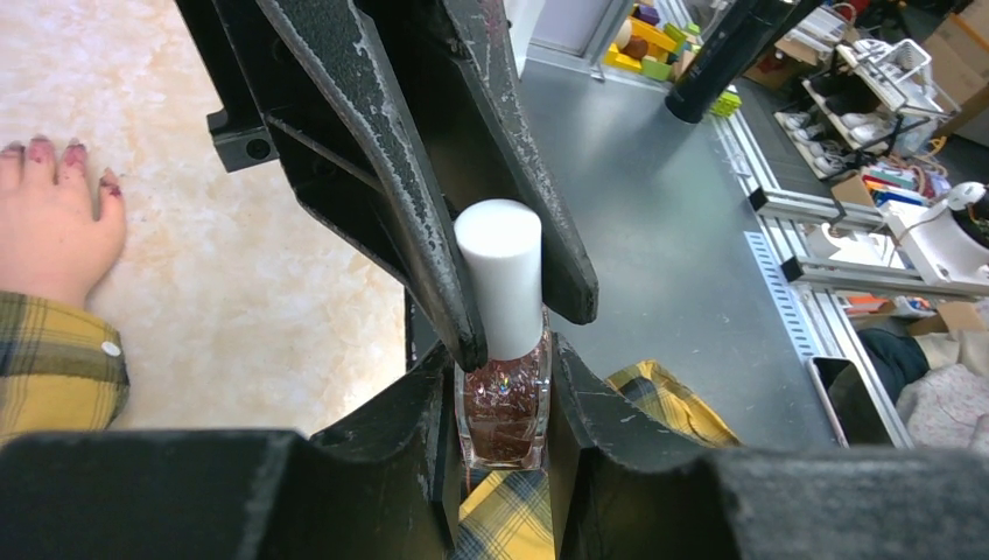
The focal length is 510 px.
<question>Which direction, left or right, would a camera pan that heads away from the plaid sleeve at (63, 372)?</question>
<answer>right</answer>
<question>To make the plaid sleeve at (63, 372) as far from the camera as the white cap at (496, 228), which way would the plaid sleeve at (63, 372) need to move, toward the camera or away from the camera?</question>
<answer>toward the camera</answer>
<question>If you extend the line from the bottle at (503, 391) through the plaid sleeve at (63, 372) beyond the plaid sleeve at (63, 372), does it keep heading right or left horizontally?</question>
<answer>left</answer>
